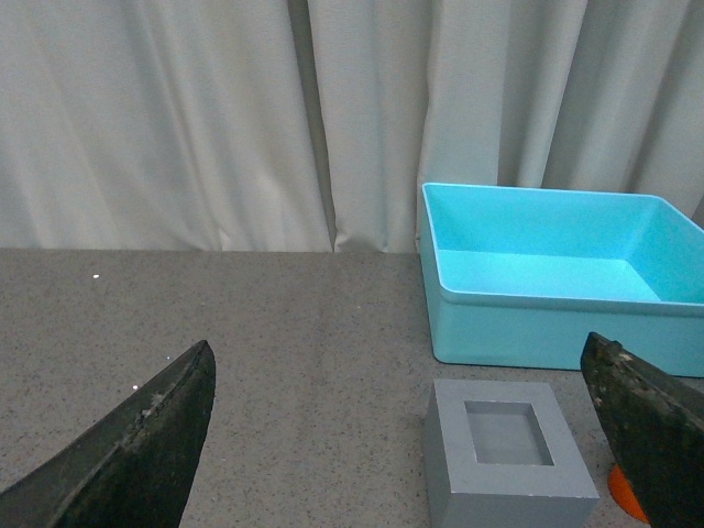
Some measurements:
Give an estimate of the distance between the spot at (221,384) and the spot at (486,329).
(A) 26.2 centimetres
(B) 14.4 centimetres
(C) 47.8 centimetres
A
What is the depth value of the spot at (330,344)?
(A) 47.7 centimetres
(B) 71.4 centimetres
A
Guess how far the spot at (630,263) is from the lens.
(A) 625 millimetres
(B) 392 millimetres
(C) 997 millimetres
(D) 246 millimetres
A
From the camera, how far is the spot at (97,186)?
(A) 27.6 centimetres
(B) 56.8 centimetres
B
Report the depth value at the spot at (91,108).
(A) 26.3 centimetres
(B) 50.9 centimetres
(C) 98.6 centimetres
B
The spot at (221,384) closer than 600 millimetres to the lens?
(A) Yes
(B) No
A
